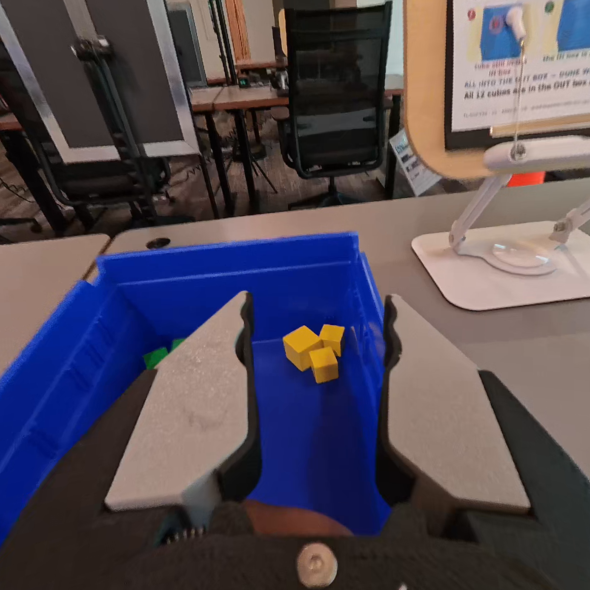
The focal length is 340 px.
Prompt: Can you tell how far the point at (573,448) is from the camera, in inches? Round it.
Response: 8

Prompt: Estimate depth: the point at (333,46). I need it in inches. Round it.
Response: 61

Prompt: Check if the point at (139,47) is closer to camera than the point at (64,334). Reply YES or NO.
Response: NO.

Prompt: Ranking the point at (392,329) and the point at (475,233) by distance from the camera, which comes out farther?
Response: point at (475,233)

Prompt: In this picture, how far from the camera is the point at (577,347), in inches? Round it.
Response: 11

